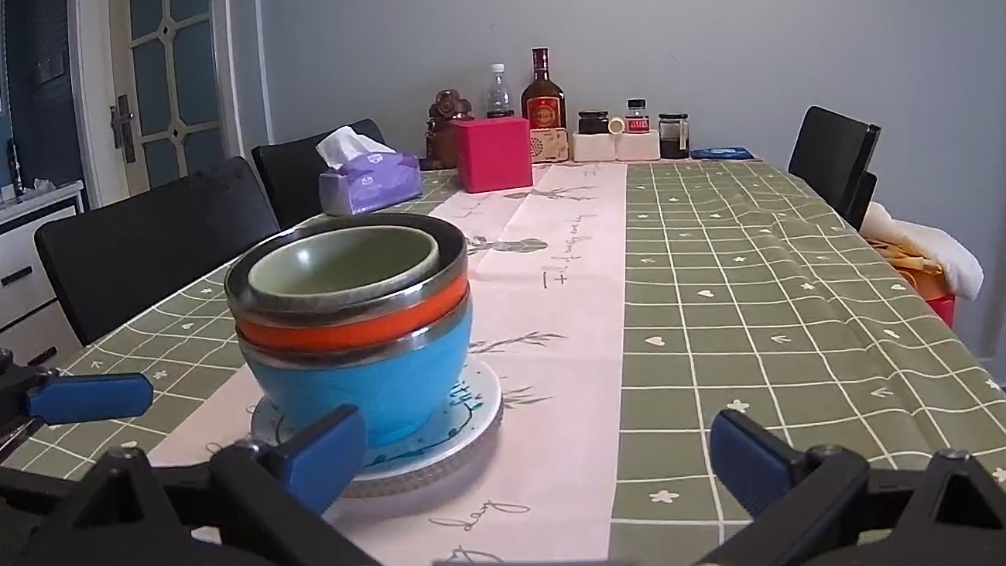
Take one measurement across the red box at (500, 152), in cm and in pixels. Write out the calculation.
Physical span ≈ 12.6 cm
Opposite edges: (457, 157), (530, 150)
Span in pixels = √((530 - 457)² + (157 - 150)²) = 73 px
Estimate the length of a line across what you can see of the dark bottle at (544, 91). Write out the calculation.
Physical span ≈ 18.2 cm
Opposite edges: (544, 47), (544, 128)
Span in pixels = 128 - 47 = 81 px
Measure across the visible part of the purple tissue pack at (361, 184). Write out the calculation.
Physical span ≈ 17.5 cm
Opposite edges: (320, 196), (420, 168)
Span in pixels = √((420 - 320)² + (196 - 168)²) = 104 px
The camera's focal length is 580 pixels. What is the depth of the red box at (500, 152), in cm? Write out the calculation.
Depth = focal length · physical span / span in pixels = 580 · 12.6 / 73 = 100.1 cm
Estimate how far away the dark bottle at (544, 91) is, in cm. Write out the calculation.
Depth = focal length · physical span / span in pixels = 580 · 18.2 / 81 = 130.3 cm
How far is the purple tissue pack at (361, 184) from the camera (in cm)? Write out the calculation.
Depth = focal length · physical span / span in pixels = 580 · 17.5 / 104 = 97.6 cm
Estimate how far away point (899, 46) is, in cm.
111.8
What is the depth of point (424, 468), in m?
0.26
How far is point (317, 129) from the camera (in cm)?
142.1
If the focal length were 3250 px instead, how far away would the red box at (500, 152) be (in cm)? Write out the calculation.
Depth = focal length · physical span / span in pixels = 3250 · 12.6 / 73 = 561.0 cm
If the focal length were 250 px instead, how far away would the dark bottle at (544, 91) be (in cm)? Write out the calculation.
Depth = focal length · physical span / span in pixels = 250 · 18.2 / 81 = 56.2 cm
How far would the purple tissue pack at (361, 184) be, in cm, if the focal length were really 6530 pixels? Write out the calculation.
Depth = focal length · physical span / span in pixels = 6530 · 17.5 / 104 = 1098.8 cm
